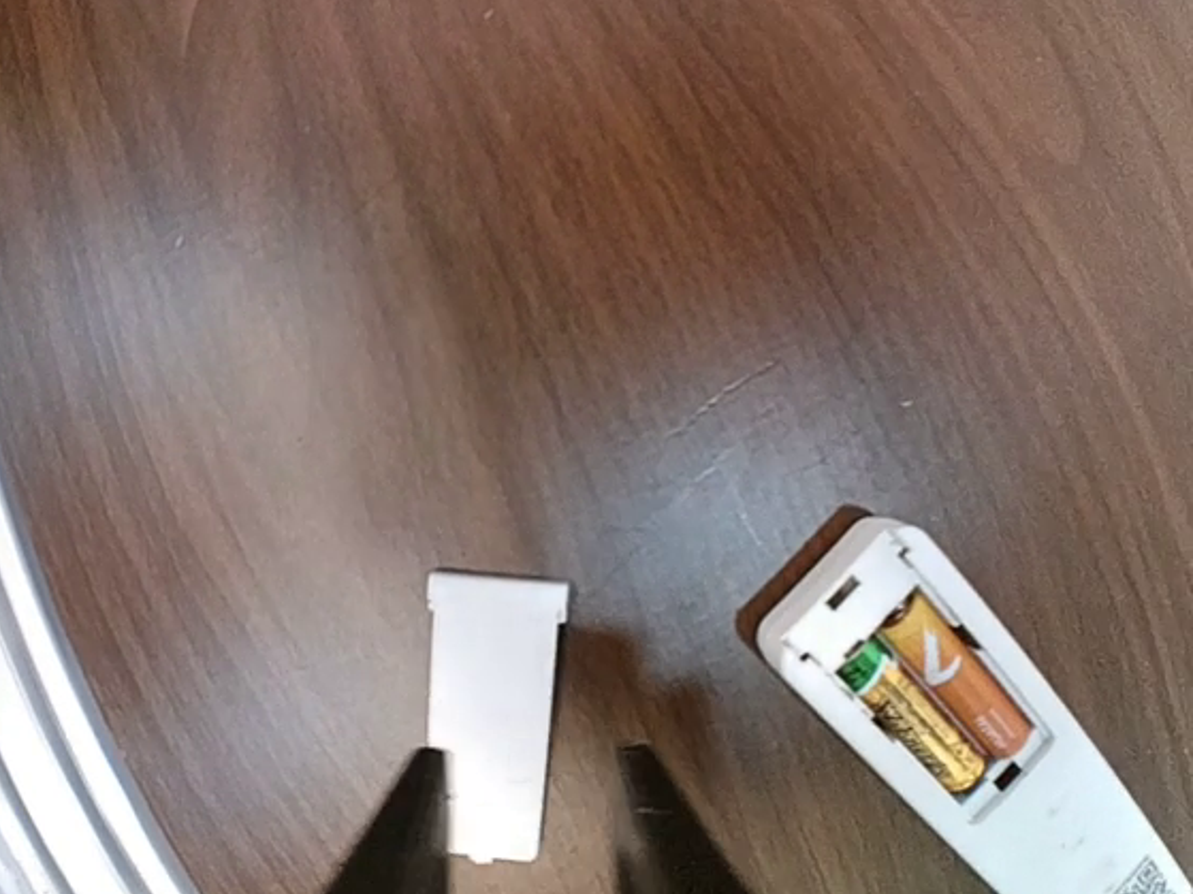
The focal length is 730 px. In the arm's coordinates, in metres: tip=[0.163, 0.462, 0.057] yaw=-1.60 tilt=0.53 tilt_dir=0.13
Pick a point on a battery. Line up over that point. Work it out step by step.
Battery: at (905, 711)
Going straight down, the gripper lands at: (551, 696)
Offset right in the picture ≈ 0.065 m
Offset up in the picture ≈ -0.002 m
Picture right, in the arm's axes = (cos(yaw), sin(yaw)) = (cos(-1.60), sin(-1.60)) = (-0.029, -1.000)
Picture up, in the arm's axes = (-sin(yaw), cos(yaw)) = (1.000, -0.029)
Move = offset right × picture right + offset up × picture up = 0.065 × (-0.029, -1.000) + (-0.002) × (1.000, -0.029) = (-0.004, -0.065) m
New position = tip + move = (0.163, 0.462) + (-0.004, -0.065) = (0.159, 0.397) m
Length of the move = √((-0.004)² + (-0.065)²) = 0.065 m
Lined up before the move (within 0.02 m)? 0.065 ≥ 0.02, so no
